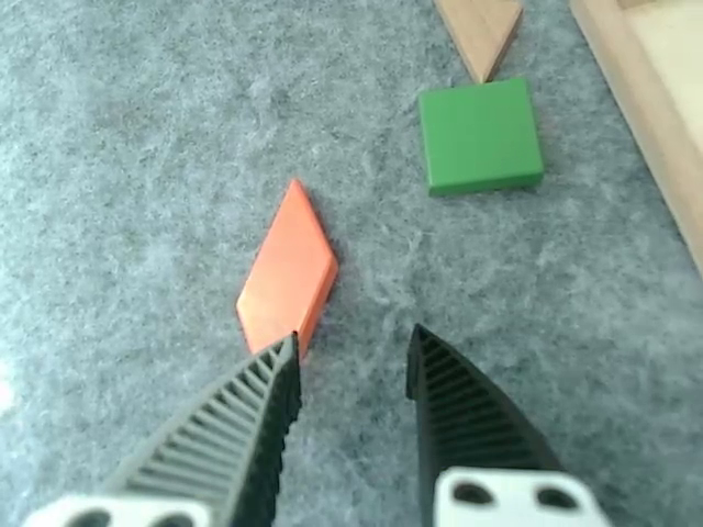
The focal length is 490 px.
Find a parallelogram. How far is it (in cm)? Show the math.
Location: (288, 273)
Endpoints: (255, 258), (331, 289)
Size in the image = sqrt((331 - 255)^2 + (289 - 258)^2) = 82 px
Actual size ≈ 2.5 cm
Distance = focal length * actual size / size in the image = 490 * 2.5 / 82 = 14.9 cm
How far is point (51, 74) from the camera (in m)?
0.19
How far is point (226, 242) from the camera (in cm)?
15.9
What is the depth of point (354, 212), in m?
0.15
